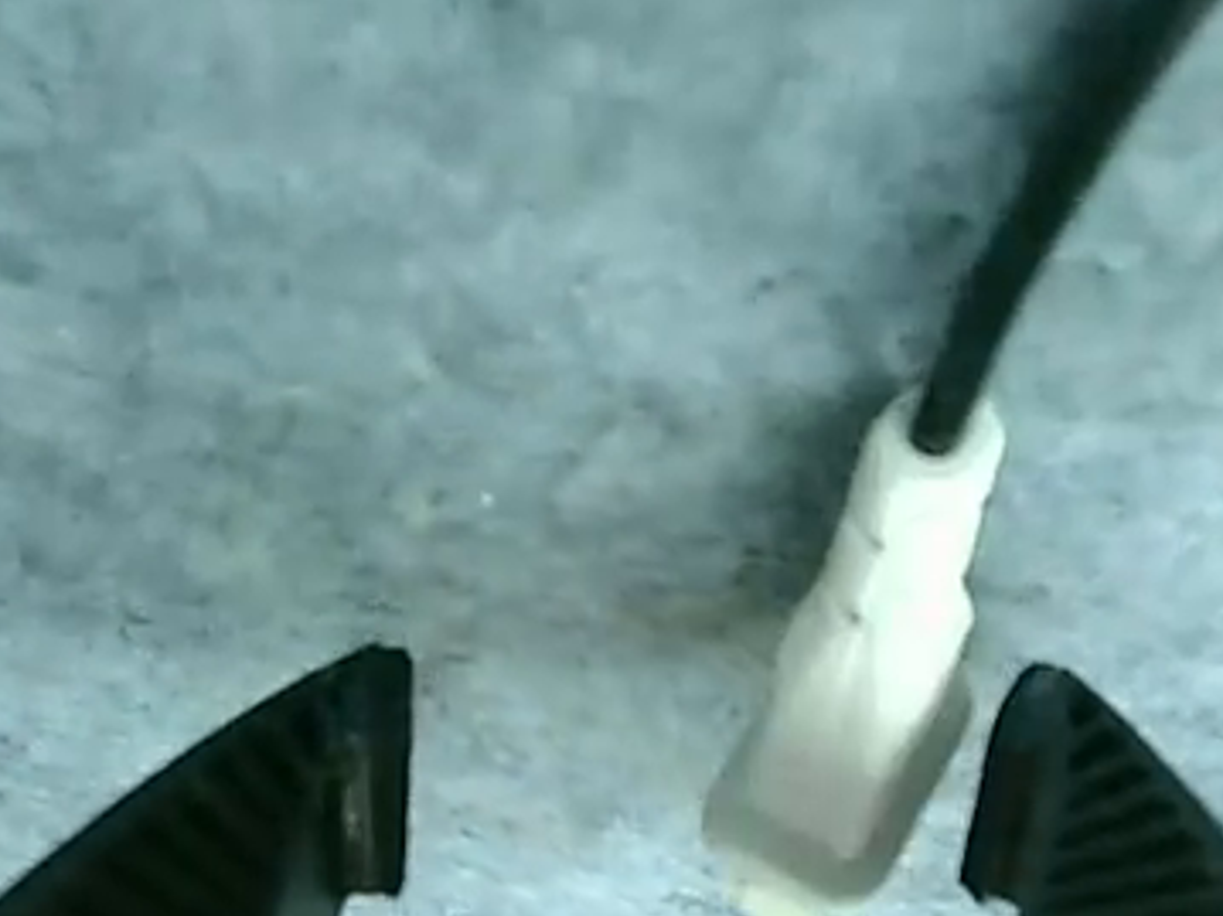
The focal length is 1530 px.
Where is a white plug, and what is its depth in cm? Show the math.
Location: (812, 808)
Endpoints: (786, 626), (967, 706)
Apparent size = sqrt((967 - 786)^2 + (706 - 626)^2) = 198 px
Real size: about 1.6 cm
Distance from the camera = focal length * real size / apparent size = 1530 * 1.6 / 198 = 12.4 cm
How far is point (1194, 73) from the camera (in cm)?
8.1
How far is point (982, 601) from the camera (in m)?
0.124
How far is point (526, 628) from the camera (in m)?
0.135
